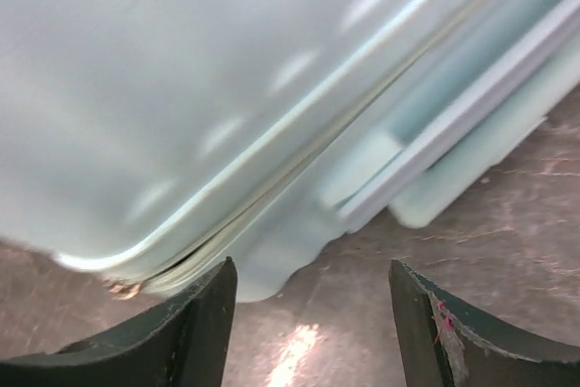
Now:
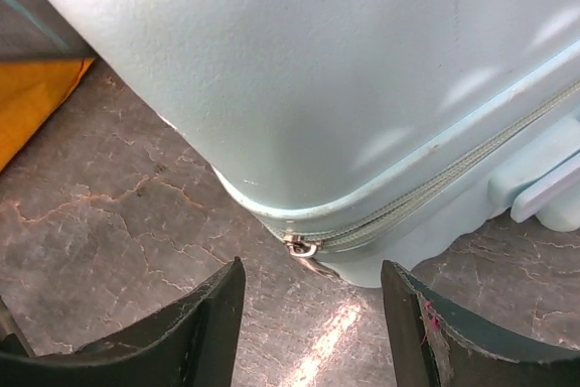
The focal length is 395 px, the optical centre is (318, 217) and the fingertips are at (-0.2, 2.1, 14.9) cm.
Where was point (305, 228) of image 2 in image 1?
[115, 275]
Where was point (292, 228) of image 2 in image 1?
[106, 277]
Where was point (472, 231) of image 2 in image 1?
[338, 237]
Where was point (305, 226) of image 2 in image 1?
[114, 273]
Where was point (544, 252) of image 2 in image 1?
[412, 246]
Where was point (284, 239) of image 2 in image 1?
[105, 287]
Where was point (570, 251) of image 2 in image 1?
[434, 242]
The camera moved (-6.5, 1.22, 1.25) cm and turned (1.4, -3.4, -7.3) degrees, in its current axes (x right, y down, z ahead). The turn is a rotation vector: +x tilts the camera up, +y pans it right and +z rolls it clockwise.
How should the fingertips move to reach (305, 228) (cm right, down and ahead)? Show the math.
In image 1: (115, 275)
Lens distortion: small
Without the rotation = (115, 275) rotated by (-1.4, 3.4, 7.3) degrees = (137, 259)
Shift in x = 137 − 305 = -168 px
Pixels from centre = 137 − 318 = -181 px
Depth = (focal length × move right − pixels from centre × move ahead) / shift = (395 × (-6.5) − (-181) × 1.25) / (-168) = (-2567.5 − (-226.25)) / (-168) = -2341.25 / (-168) = 13.9 cm
Right of the camera = (x − centre x) × depth / focal length = (305 − 318) × 13.9 / 395 = -0.5 cm
Down from the camera = (y − centre y) × depth / focal length = (228 − 217) × 13.9 / 395 = 0.4 cm
Offset = (right, down, depth) − fingertips = (-0.5, 0.4, 13.9) − (-0.2, 2.1, 14.9) = (-0.3, -1.7, -1.0) cm
Is that point where the fingertips would close? no
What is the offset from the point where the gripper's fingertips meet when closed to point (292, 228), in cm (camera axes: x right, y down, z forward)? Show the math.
In image 1: (106, 277)
Lens distortion: small
Without the rotation = (106, 277) rotated by (-1.4, 3.4, 7.3) degrees = (128, 260)
Shift in x = 128 − 292 = -164 px
Pixels from centre = 128 − 318 = -190 px
Depth = (focal length × move right − pixels from centre × move ahead) / shift = (395 × (-6.5) − (-190) × 1.25) / (-164) = (-2567.5 − (-237.5)) / (-164) = -2330 / (-164) = 14.2 cm
Right of the camera = (x − centre x) × depth / focal length = (292 − 318) × 14.2 / 395 = -0.9 cm
Down from the camera = (y − centre y) × depth / focal length = (228 − 217) × 14.2 / 395 = 0.4 cm
Offset = (right, down, depth) − fingertips = (-0.9, 0.4, 14.2) − (-0.2, 2.1, 14.9) = (-0.7, -1.7, -0.7) cm
Is that point where the fingertips would close? maybe
